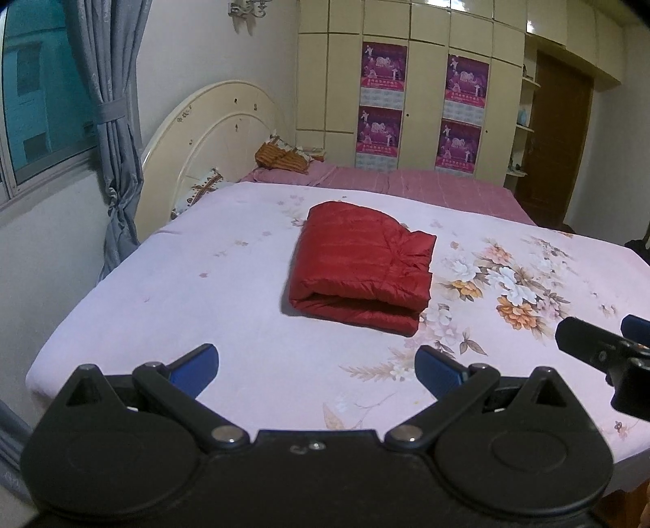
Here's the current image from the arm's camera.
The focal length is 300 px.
depth at the spot at (320,174) (m): 2.08
the spot at (414,40) z-depth (m): 1.95
distance from camera to the spot at (465,311) (m): 0.51
camera depth of the spot at (409,295) (m): 0.44
depth at the spot at (440,130) (m): 2.36
the spot at (465,334) depth (m): 0.46
